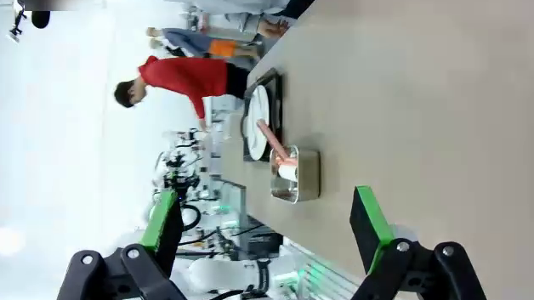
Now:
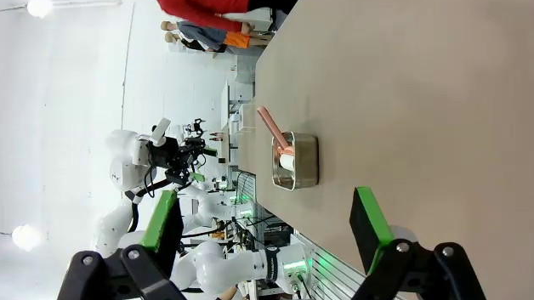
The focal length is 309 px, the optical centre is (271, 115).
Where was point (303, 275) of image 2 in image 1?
[295, 286]
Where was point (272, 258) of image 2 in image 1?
[264, 269]
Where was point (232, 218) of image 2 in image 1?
[217, 228]
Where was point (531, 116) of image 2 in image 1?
out of view
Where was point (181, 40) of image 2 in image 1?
[165, 47]
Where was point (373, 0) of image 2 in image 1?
[384, 22]
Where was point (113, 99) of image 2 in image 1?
[95, 104]
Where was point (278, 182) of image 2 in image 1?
[276, 194]
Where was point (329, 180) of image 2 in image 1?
[331, 193]
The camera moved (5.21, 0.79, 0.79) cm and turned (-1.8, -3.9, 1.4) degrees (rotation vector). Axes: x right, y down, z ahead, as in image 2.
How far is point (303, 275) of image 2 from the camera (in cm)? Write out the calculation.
Match in image 1: (295, 286)
Lens distortion: too large to triangulate
Depth: about 98.1 cm
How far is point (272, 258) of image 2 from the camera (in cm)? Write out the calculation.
Match in image 1: (264, 269)
Lens distortion: too large to triangulate
Depth: about 100.4 cm
